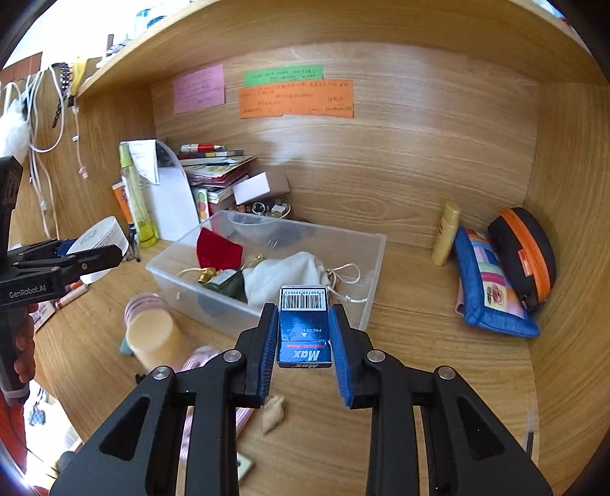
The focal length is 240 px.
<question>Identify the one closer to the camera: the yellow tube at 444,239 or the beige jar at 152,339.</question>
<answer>the beige jar</answer>
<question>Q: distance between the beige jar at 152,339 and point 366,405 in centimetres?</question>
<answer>about 19.1 centimeters</answer>
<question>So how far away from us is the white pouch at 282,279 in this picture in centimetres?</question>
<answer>about 23.8 centimeters</answer>
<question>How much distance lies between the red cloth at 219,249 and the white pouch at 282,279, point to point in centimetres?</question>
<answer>about 14.6 centimeters</answer>
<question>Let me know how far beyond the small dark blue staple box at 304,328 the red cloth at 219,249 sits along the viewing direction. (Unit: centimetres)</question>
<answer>about 22.8 centimeters</answer>
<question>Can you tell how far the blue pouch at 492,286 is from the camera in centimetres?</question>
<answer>about 21.0 centimeters</answer>
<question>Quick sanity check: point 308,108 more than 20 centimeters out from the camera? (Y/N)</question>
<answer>Y</answer>
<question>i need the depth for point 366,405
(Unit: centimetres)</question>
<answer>about 6.3 centimeters</answer>
